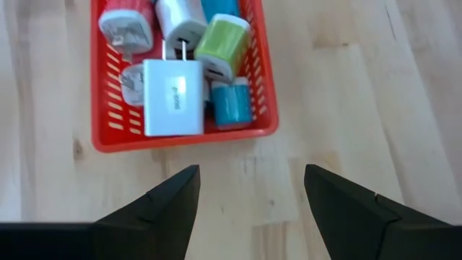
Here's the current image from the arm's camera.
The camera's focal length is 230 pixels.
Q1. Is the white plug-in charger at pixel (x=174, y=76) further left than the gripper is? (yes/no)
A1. yes

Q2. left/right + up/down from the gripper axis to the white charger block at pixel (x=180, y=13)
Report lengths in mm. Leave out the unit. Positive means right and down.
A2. [-43, -75]

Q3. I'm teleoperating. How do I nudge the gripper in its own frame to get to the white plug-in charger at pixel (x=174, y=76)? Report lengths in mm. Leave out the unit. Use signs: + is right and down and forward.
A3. [-45, -39, 42]

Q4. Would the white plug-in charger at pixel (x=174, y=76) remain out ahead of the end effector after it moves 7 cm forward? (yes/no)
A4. no

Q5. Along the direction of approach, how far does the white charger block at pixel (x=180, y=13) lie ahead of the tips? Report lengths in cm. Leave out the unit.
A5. 6.4

